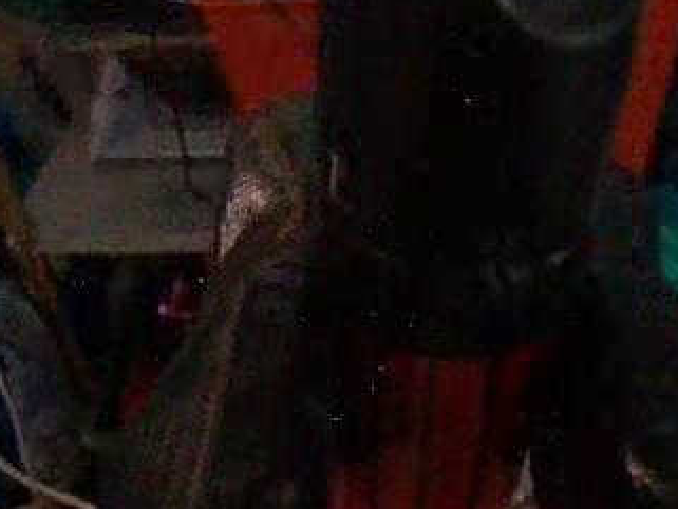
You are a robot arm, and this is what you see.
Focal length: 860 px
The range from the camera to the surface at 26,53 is 31 in.
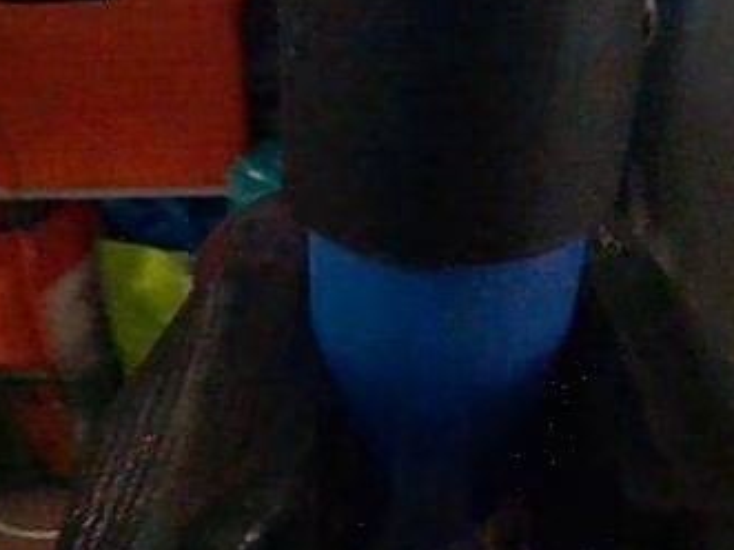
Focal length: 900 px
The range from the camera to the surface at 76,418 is 39 in.
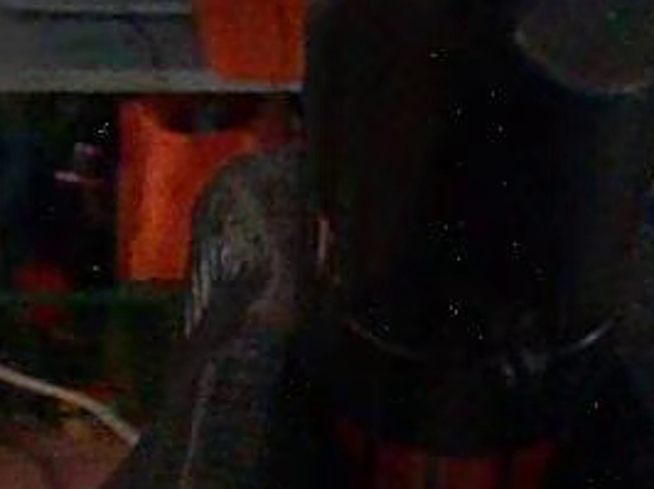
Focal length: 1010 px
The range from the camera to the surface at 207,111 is 33 in.
